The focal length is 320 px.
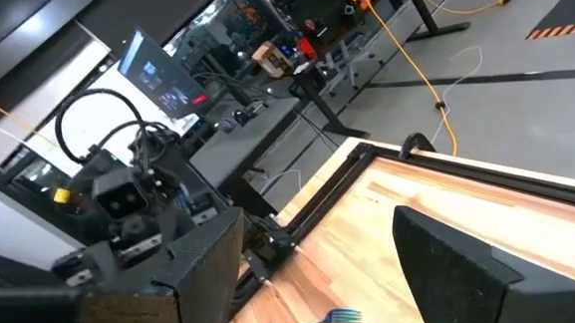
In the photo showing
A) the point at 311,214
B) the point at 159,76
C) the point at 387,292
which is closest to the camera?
the point at 387,292

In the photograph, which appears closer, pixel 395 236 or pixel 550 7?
pixel 395 236

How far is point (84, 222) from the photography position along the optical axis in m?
3.393

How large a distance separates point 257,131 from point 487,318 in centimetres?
120.1

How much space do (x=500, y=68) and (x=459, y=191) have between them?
83.79 inches

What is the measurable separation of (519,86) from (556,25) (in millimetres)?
624

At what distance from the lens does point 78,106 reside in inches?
114.38

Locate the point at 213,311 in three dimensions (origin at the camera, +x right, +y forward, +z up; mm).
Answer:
(-18, 77, -36)

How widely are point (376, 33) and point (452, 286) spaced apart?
171.50 inches

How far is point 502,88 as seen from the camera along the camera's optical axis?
2065 mm

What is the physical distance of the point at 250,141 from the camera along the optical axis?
47.69 inches

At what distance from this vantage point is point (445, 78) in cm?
260.2

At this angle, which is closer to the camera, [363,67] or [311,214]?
[311,214]

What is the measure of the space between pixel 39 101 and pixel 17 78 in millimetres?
255

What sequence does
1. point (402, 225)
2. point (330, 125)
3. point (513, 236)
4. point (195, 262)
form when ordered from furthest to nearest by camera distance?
point (330, 125) → point (513, 236) → point (402, 225) → point (195, 262)

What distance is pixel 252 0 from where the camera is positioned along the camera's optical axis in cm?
338.0

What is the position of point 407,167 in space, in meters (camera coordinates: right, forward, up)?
(0.273, 0.735, -0.015)

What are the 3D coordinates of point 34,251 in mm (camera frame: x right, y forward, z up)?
(-2332, 2973, -831)

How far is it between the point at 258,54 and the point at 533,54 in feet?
6.639

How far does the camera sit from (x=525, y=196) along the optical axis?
49.6 centimetres

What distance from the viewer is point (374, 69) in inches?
143.94

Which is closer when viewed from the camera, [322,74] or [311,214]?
[311,214]

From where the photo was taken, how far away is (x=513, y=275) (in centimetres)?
6.1
